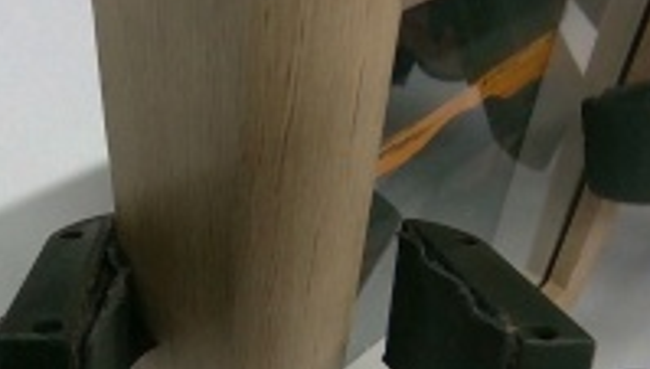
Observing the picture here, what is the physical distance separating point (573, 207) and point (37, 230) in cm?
12.9

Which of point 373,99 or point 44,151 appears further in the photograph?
point 44,151

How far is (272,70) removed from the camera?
0.203ft

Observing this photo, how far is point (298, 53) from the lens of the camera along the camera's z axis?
6.2 cm

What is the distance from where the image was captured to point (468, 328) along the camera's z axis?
0.253 ft

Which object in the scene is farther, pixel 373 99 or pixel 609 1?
pixel 609 1

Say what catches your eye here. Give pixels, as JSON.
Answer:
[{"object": "glass pane", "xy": [485, 142]}]

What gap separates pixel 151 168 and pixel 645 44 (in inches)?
4.08

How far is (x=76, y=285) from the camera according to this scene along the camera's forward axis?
0.077 meters

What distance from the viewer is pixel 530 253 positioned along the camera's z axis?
6.95 inches

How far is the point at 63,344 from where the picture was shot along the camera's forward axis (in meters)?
0.066

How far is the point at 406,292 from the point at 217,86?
38mm

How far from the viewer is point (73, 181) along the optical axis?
0.183 m

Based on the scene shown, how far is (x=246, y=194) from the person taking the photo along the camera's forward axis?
0.067m

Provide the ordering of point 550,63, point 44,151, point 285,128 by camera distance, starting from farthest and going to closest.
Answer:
point 44,151 > point 550,63 > point 285,128

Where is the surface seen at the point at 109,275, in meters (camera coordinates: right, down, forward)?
(-0.027, 0.011, 0.086)

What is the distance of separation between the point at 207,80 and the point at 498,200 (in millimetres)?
90

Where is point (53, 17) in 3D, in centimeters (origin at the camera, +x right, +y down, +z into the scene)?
(-8.9, -5.5, 22.7)
